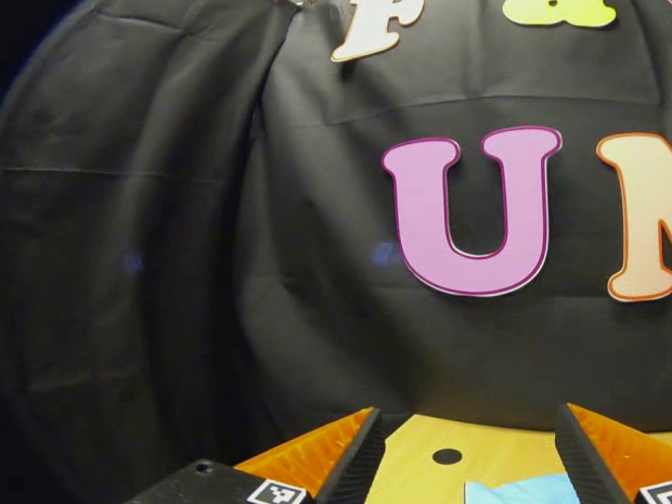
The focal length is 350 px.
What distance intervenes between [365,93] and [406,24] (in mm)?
227

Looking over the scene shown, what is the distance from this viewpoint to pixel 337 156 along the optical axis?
0.69 metres

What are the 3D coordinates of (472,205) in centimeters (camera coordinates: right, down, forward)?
(21.1, -8.6, 51.2)

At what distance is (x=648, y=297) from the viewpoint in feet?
1.10

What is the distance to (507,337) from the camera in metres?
0.49

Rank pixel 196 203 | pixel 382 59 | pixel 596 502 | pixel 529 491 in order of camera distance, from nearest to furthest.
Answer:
pixel 596 502 → pixel 529 491 → pixel 382 59 → pixel 196 203

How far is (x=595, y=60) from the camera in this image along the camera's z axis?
382 mm

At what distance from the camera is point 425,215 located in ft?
1.83

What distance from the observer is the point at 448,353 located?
1.838ft

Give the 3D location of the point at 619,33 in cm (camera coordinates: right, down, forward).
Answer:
(44.1, -48.1, 34.9)

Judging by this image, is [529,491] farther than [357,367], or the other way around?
[357,367]

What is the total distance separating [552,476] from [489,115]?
671 millimetres

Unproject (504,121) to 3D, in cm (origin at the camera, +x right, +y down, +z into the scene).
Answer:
(25.3, -24.6, 47.6)

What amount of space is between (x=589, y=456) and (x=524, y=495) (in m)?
0.42

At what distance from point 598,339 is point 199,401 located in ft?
2.84

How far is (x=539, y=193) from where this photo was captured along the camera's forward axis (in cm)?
43.5

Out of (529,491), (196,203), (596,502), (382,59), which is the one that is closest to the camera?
(596,502)

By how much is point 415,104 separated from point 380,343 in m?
0.52

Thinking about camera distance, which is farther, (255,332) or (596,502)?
(255,332)

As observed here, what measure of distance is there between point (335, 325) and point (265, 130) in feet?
1.81

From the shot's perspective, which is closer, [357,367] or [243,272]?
[357,367]

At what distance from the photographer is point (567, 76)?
0.41 m

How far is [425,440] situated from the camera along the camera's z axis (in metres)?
0.54
